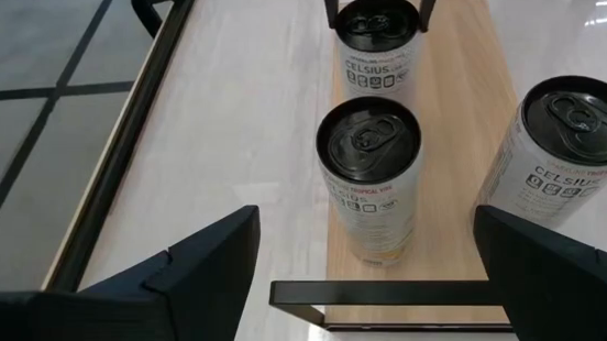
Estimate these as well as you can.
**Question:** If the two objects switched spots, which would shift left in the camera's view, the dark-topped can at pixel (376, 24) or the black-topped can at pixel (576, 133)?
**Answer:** The black-topped can

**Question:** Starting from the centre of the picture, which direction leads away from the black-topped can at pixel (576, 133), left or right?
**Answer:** Left

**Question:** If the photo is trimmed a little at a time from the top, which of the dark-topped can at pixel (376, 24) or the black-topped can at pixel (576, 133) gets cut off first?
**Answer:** The dark-topped can

